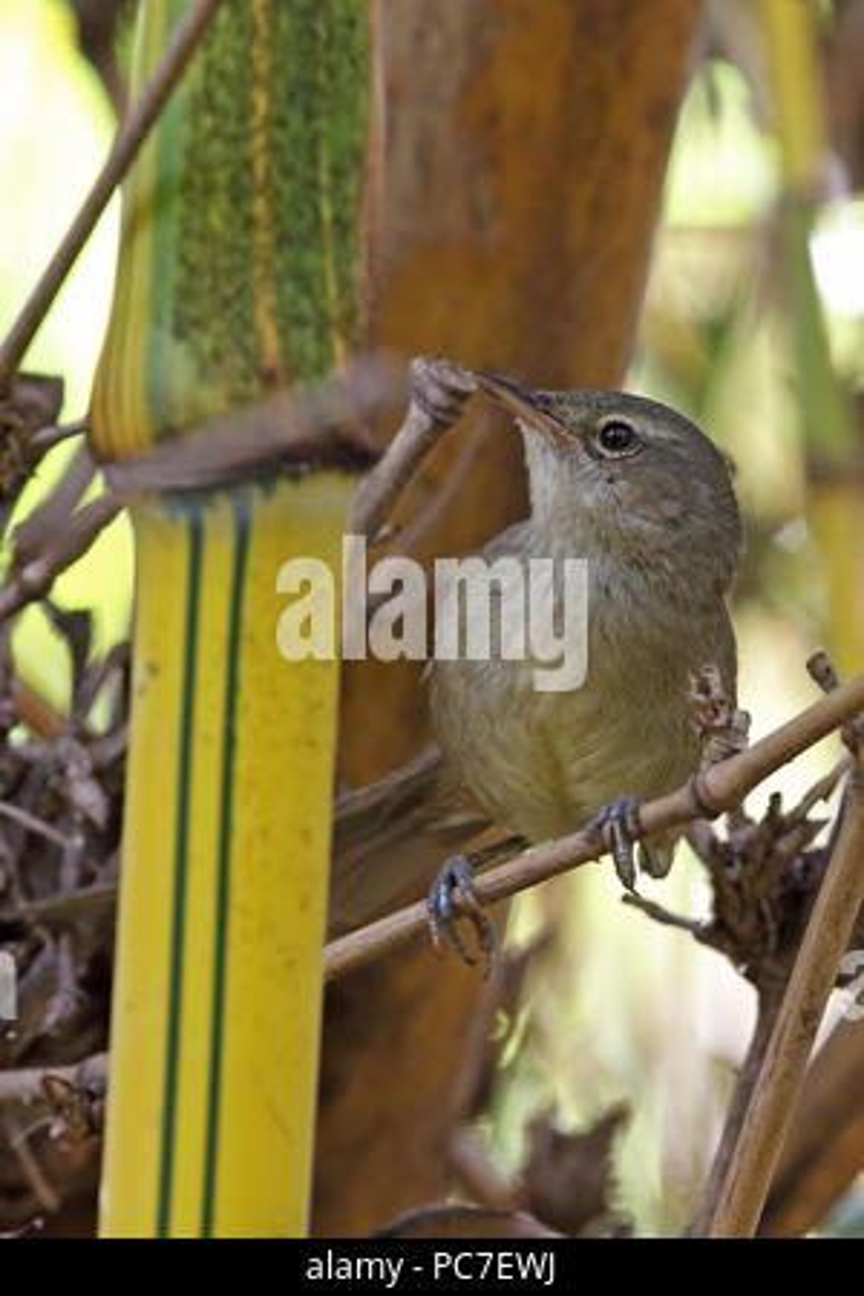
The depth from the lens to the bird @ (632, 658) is 41.4 cm.
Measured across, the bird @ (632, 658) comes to 4.3 cm.
